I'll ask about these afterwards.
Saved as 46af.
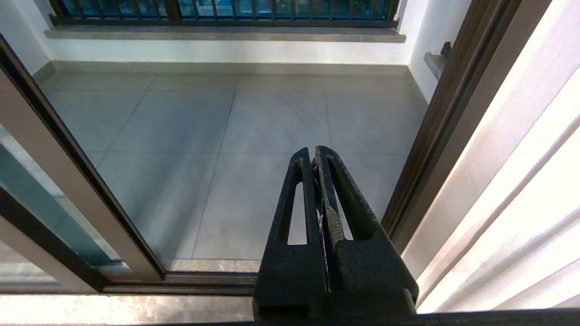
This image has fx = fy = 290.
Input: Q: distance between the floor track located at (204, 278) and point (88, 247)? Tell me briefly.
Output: The distance is about 38.0 cm.
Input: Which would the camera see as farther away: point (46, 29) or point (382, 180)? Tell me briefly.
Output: Point (46, 29) lies farther out.
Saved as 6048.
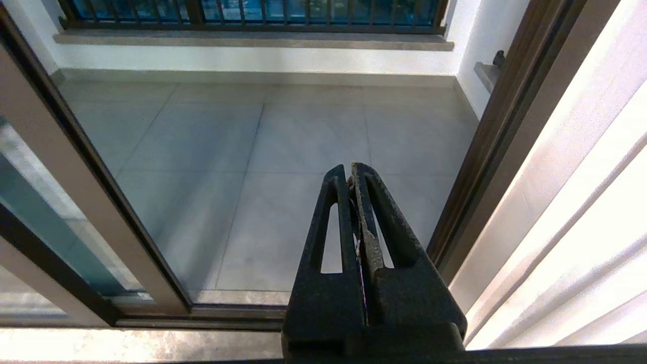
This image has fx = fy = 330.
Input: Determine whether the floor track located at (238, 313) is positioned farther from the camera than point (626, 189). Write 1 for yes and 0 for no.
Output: 1
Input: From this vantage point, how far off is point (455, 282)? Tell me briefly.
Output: Roughly 72.0 cm.
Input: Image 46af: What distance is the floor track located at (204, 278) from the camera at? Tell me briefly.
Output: It's about 101.8 cm away.
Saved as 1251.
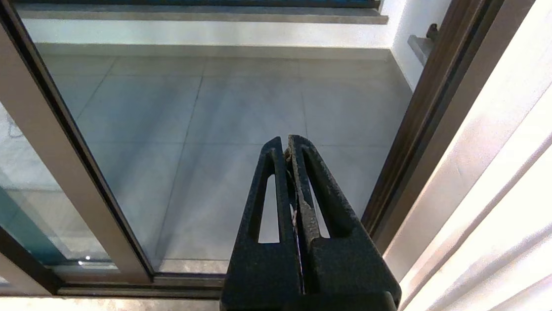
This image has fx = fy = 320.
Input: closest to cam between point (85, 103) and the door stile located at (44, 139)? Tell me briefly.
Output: The door stile located at (44, 139) is closer to the camera.
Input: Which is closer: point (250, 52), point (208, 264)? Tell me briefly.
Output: Should be point (208, 264).
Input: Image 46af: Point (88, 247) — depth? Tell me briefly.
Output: About 92.5 cm from the camera.
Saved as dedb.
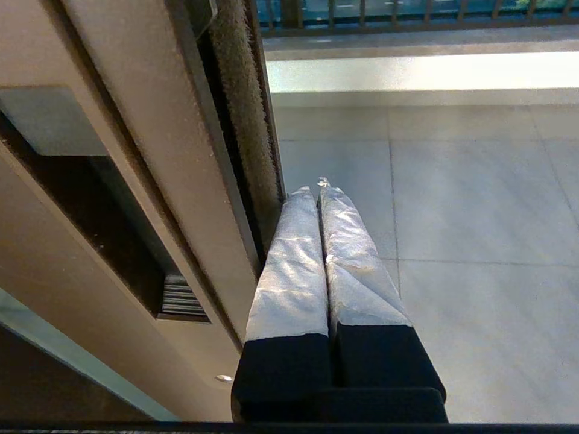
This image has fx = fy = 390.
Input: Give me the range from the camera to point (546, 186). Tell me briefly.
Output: Estimated at 133.6 cm.
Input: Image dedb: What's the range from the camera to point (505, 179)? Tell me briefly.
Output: Close to 136.6 cm.
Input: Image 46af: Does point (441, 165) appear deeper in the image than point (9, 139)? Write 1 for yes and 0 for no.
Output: 0
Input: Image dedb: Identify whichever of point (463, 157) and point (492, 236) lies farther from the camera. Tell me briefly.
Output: It would be point (463, 157).
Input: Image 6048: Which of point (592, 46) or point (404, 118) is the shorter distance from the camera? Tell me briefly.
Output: Should be point (592, 46).
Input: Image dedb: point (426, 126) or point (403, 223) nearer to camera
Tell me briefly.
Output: Pretty sure it's point (403, 223).
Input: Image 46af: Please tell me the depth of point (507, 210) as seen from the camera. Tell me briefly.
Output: It's about 45.5 cm away.
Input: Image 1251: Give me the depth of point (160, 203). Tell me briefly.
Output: Point (160, 203) sits about 122.4 cm away.
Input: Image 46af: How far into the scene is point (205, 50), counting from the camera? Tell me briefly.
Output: It's 184.6 cm away.
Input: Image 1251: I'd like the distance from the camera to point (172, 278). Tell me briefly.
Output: Around 100.6 cm.
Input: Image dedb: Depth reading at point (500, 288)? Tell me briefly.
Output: It's roughly 114.6 cm from the lens.
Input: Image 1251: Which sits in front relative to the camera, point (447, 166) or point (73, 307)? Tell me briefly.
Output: Point (447, 166).
